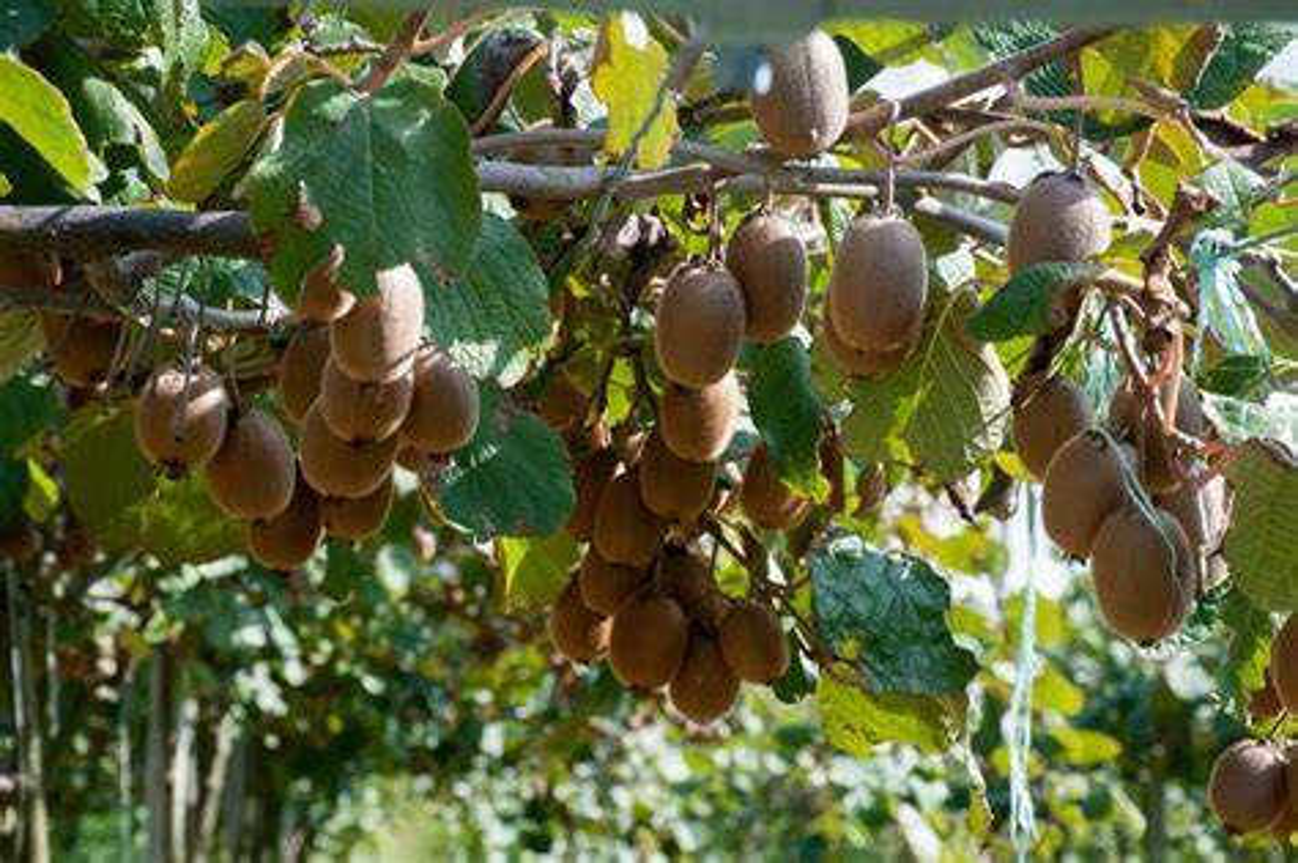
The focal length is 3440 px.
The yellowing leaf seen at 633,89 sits 1.7 m from the camera.
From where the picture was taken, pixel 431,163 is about 1.7 m away.
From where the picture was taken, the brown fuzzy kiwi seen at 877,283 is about 1.7 m away.
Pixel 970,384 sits 1.9 m from the camera.
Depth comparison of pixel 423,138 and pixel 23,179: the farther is pixel 23,179.
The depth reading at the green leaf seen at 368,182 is 1.7 m.
